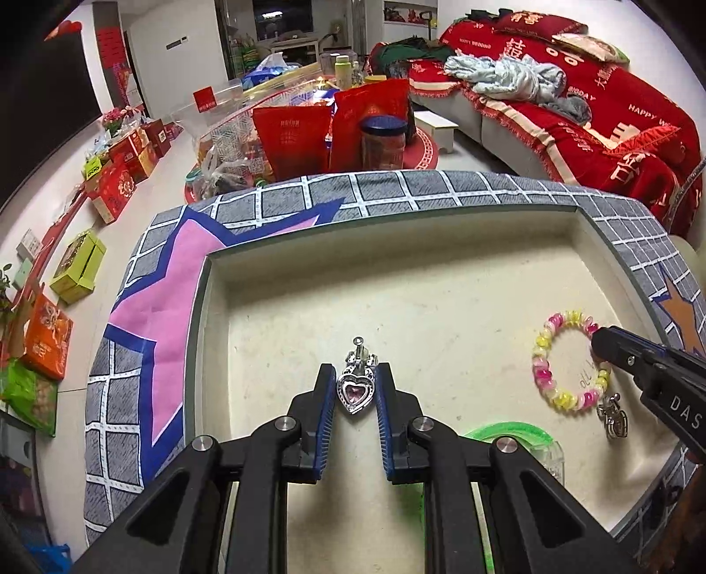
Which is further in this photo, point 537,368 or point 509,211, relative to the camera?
point 509,211

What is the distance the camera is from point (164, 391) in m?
0.128

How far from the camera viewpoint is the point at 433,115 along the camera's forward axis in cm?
130.3

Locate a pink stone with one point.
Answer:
(355, 392)

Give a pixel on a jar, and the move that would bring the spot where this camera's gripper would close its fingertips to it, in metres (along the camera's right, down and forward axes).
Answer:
(383, 141), offset (0.054, -0.350, 0.338)

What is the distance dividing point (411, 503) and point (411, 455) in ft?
0.187

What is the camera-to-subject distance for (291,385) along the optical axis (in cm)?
13.2

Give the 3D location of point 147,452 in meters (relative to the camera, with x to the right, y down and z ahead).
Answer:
(-0.123, 0.088, 0.106)

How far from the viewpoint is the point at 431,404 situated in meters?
0.123

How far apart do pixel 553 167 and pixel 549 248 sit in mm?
949

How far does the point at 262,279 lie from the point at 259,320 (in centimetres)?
2.5

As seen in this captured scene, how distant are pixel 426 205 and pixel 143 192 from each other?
6.940ft

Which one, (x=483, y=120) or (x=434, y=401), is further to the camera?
(x=483, y=120)

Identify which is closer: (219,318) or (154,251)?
(219,318)

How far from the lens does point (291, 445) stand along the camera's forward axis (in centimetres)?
7.1

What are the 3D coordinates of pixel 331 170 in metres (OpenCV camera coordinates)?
(-0.049, -0.260, 0.492)

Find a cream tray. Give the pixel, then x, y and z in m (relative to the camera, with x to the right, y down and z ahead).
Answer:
[397,283], at (0.025, -0.011, 0.163)

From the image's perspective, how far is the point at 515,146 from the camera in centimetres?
91.4

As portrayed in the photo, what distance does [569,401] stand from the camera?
10.7 cm

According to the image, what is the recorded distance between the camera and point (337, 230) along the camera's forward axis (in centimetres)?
14.8
